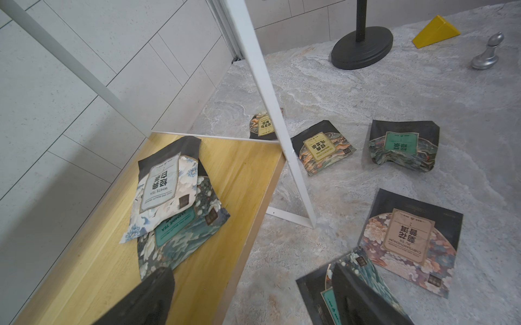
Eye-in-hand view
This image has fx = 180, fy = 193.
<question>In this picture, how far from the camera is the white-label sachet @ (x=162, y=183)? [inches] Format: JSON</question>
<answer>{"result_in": 6.2}</answer>
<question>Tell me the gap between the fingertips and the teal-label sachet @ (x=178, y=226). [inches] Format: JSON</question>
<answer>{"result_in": 2.5}</answer>
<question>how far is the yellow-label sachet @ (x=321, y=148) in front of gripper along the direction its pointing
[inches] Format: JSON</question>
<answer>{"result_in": 8.9}</answer>
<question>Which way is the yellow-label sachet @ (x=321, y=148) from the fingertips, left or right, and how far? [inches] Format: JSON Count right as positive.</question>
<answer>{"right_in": 4.5}</answer>
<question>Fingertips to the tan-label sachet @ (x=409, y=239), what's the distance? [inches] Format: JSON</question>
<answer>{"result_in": 8.1}</answer>
